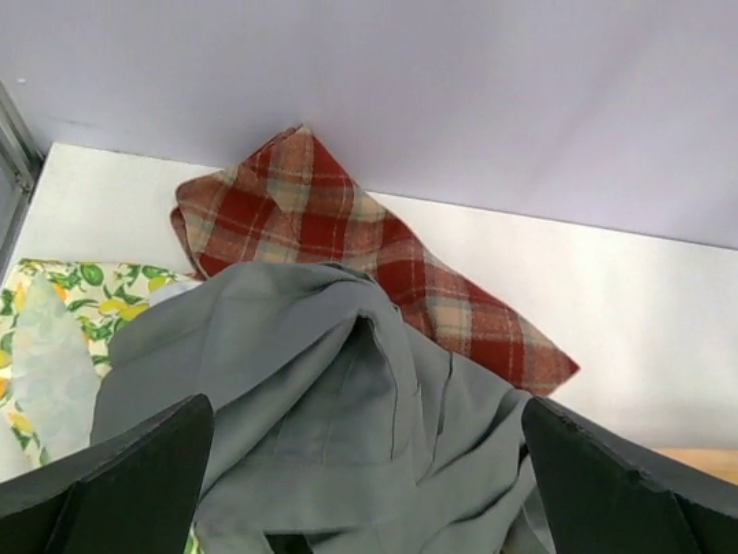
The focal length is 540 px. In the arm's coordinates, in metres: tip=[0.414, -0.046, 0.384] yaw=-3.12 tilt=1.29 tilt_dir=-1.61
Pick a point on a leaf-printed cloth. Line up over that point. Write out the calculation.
Leaf-printed cloth: pixel (89, 288)
Where the gripper would land: (315, 483)
Gap right in the image ≈ -0.195 m
Gap up in the image ≈ 0.182 m
Image right, in the arm's axes = (cos(yaw), sin(yaw)) = (cos(-3.12), sin(-3.12)) = (-1.000, -0.022)
Image up, in the arm's axes = (-sin(yaw), cos(yaw)) = (0.022, -1.000)
Move = gap right · image right + gap up · image up = -0.195 · (-1.000, -0.022) + 0.182 · (0.022, -1.000) = (0.199, -0.178) m
Target = tip + move = (0.414, -0.046) + (0.199, -0.178) = (0.613, -0.224) m
Length of the move = √(0.199² + (-0.178)²) = 0.267 m
Lined up before the move (within 0.02 m)? 0.267 ≥ 0.02, so no
